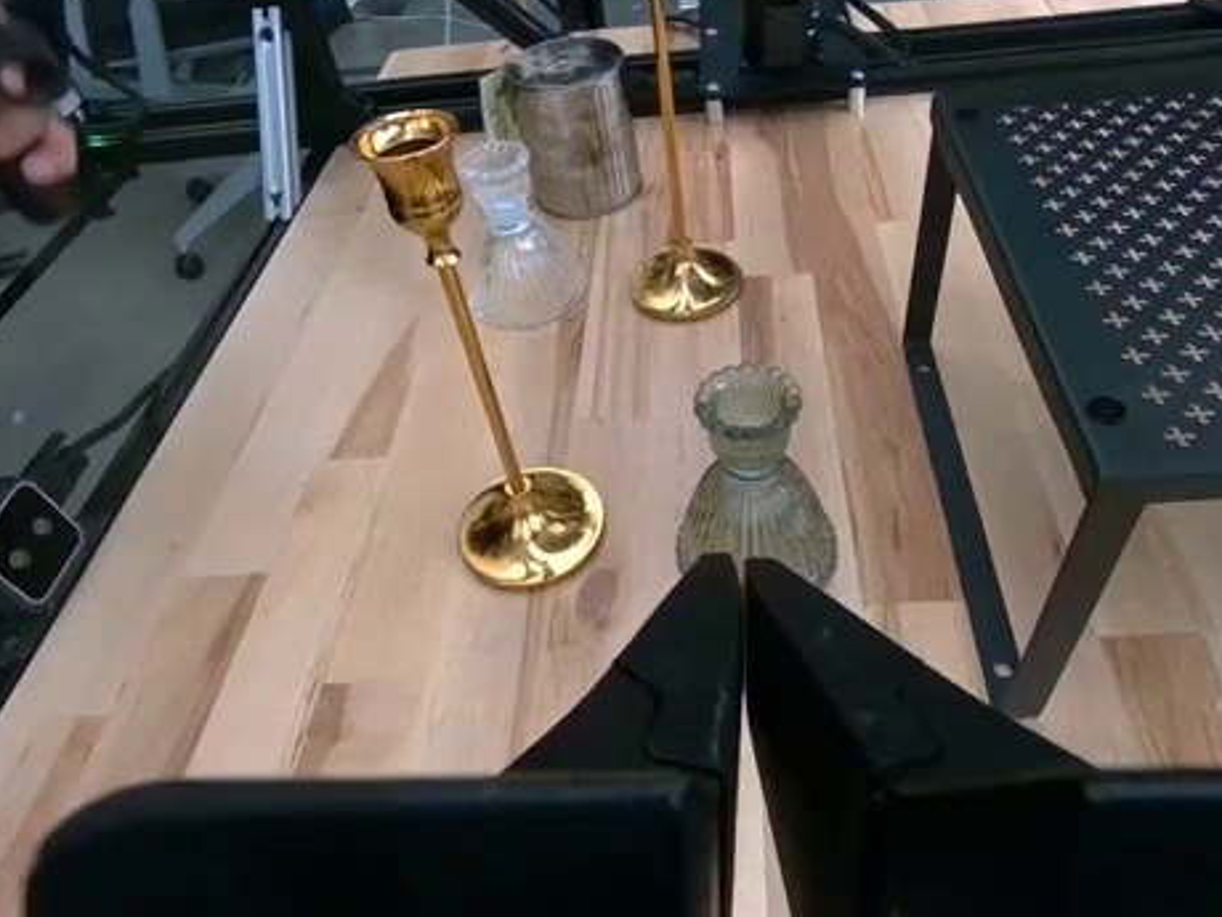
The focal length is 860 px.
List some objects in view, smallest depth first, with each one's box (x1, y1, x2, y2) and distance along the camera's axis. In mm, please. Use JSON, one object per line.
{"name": "clear glass vase", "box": [677, 364, 837, 587], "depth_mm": 337}
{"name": "gold candlestick holder", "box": [353, 109, 606, 587], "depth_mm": 384}
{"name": "clear glass vase", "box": [457, 141, 587, 330], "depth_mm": 498}
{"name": "silver metal can", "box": [505, 37, 640, 218], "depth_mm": 536}

